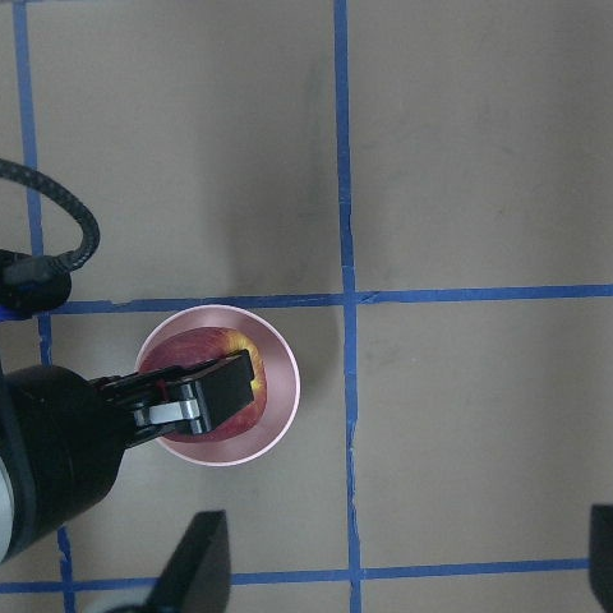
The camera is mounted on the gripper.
| finger-to-bowl located at x=280, y=383 gap | 299 millimetres |
